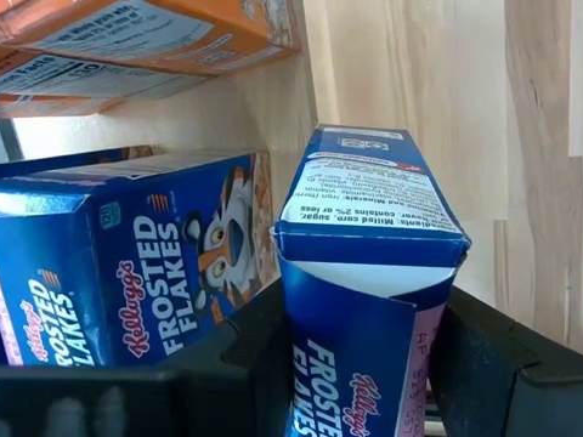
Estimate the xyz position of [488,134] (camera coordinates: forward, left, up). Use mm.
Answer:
(302, -159, 68)

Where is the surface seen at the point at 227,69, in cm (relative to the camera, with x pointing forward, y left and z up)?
(18.7, 2.9, 7.0)

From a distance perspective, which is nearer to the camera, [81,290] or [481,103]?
[81,290]

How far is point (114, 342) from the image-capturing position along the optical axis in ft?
0.392

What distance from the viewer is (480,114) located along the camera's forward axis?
0.301m

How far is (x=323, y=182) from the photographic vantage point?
9.3cm

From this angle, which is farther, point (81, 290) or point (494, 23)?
point (494, 23)

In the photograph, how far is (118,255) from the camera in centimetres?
11.8

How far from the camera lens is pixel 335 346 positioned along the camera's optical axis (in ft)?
0.261

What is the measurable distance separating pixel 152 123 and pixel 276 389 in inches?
7.63

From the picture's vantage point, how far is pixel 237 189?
178mm

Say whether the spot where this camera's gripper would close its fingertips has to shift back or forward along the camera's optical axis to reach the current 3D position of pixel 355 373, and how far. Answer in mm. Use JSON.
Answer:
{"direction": "back", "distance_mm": 27}

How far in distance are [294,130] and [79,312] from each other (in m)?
0.130

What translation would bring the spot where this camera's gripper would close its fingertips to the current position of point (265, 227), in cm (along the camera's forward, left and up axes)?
(10.0, 3.3, 1.5)

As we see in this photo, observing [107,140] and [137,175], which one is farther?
[107,140]

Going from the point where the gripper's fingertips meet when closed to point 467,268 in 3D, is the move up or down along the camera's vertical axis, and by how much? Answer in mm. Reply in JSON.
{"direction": "down", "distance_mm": 25}

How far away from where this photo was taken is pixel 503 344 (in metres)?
0.062

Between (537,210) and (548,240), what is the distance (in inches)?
1.10

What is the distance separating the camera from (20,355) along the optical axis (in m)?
0.126

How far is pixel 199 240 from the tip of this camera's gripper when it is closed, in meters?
0.072

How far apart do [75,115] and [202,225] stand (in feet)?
0.456

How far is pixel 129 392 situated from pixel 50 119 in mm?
264

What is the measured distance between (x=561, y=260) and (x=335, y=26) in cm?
27.0

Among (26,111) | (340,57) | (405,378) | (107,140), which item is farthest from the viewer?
(340,57)

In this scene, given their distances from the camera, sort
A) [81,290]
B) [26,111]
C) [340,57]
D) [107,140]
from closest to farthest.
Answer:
[81,290] → [26,111] → [107,140] → [340,57]

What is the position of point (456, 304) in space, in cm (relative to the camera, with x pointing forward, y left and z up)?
(8.0, -3.5, -1.8)

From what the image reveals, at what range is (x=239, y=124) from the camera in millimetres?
212
